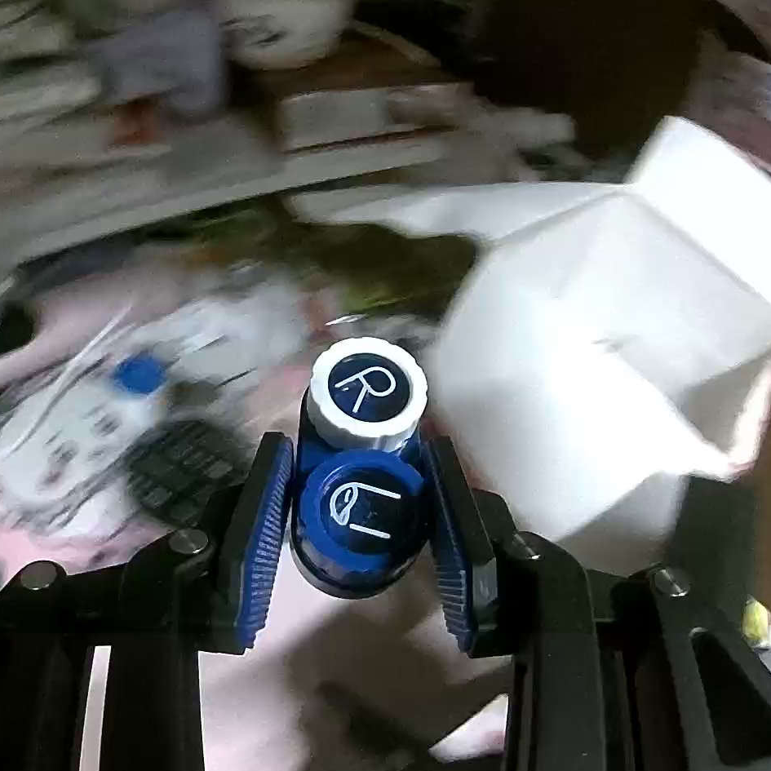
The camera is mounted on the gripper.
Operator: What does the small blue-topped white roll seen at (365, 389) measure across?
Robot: Approximately 3 cm
